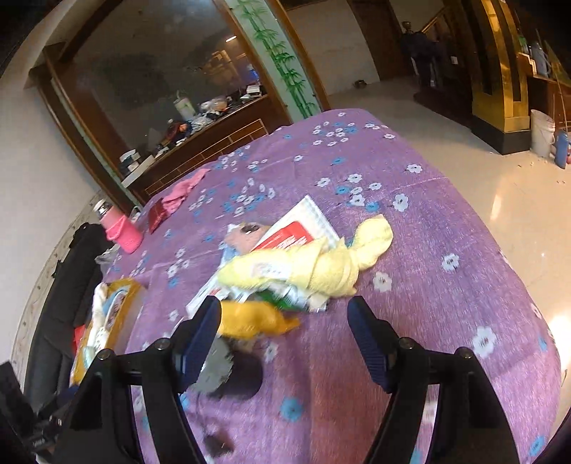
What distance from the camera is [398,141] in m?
0.338

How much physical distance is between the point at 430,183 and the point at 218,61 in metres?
1.346

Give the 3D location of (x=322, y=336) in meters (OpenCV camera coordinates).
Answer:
(0.035, 0.088, 0.189)

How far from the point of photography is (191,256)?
377 mm

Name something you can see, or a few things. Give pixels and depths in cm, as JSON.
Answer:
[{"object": "knotted pale yellow cloth", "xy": [314, 266], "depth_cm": 17.4}]

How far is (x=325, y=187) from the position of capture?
346mm

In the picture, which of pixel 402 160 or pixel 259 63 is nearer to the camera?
pixel 402 160

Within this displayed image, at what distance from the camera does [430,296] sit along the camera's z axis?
0.163 m

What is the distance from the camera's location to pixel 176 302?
1.023 ft

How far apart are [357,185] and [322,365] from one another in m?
0.251

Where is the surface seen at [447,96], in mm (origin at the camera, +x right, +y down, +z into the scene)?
(1941, -1714, 1633)

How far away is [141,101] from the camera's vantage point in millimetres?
1035

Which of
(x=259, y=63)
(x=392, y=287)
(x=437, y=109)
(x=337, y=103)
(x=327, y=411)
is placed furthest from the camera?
(x=337, y=103)

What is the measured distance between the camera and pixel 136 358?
0.062 metres

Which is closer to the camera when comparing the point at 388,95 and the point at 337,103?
the point at 388,95

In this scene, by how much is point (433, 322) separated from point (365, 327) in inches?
4.49

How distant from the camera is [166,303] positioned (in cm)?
32.0

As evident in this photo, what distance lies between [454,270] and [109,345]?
1.615ft
